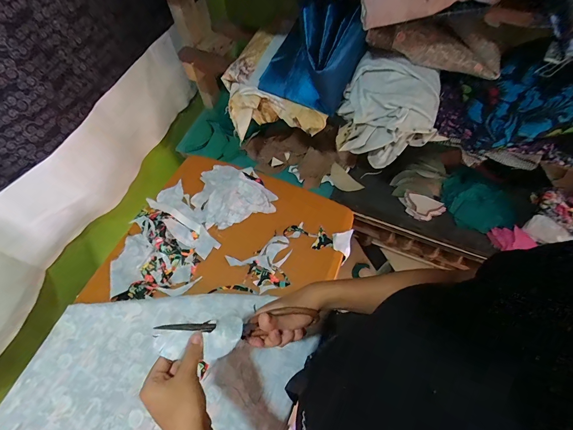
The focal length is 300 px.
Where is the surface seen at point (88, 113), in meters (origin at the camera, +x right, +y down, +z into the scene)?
(-0.448, -0.230, 0.682)

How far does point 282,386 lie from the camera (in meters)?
0.541

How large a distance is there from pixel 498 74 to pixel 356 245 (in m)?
0.917

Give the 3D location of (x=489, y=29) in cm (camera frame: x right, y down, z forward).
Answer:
(33.5, -30.6, 49.7)

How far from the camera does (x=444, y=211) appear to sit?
812 mm

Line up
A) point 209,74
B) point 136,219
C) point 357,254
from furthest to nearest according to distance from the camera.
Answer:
point 357,254
point 209,74
point 136,219

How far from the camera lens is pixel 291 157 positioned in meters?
0.919

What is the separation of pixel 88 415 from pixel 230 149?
70.6 cm

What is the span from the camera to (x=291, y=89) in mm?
628

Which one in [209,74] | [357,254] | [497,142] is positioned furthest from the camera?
[357,254]

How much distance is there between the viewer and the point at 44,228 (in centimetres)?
70.8

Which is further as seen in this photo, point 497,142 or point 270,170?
point 270,170

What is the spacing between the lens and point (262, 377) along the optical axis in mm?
551

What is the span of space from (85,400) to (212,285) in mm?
295

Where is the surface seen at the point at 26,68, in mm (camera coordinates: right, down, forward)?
(-469, -264, 543)

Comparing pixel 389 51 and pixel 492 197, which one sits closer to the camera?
pixel 389 51

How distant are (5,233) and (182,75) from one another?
62.7 centimetres

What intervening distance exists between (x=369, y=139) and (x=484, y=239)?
431mm

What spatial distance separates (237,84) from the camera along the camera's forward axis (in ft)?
2.228

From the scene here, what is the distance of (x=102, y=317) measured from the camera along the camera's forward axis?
605mm

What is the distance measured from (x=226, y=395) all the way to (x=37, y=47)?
0.721 metres

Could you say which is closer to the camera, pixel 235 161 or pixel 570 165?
pixel 570 165

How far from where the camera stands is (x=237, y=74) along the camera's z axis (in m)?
0.654
